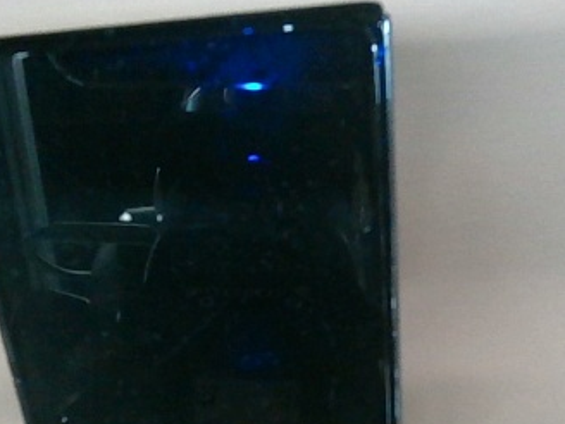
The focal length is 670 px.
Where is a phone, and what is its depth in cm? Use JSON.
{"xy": [176, 185], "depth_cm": 10.5}
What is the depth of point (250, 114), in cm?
10.1
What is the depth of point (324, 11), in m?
0.097
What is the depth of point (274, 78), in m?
0.099
